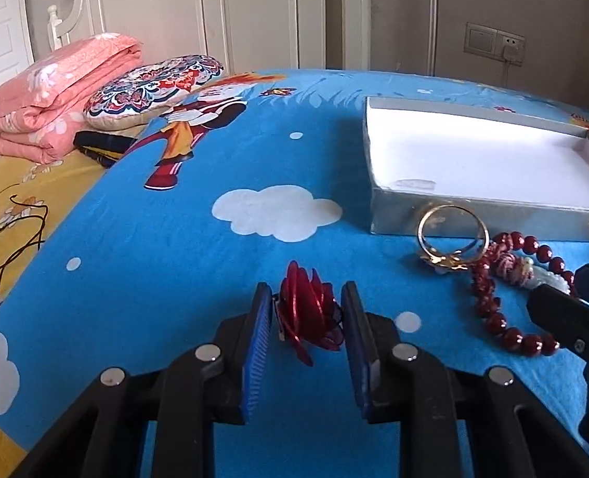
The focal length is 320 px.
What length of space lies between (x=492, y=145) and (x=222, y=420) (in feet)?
1.037

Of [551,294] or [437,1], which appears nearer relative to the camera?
[551,294]

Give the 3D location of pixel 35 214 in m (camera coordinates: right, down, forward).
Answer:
(-0.538, -0.037, 0.503)

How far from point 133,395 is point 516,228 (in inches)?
8.33

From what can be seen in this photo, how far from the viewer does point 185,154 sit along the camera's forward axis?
0.945 feet

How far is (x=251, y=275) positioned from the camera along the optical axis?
6.86 inches

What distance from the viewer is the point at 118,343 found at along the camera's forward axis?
5.61 inches

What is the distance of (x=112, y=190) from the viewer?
0.252 m

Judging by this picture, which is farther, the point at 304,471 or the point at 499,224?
the point at 499,224

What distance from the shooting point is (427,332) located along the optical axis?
139 mm

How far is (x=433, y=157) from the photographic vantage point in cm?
25.0

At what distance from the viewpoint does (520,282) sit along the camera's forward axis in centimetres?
14.5

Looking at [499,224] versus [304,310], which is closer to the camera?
[304,310]

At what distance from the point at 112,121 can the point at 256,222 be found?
0.562 metres

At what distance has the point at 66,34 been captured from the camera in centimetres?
100.5

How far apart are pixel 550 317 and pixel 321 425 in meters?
0.103

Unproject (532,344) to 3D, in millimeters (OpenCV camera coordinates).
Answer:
(110, 52, 114)
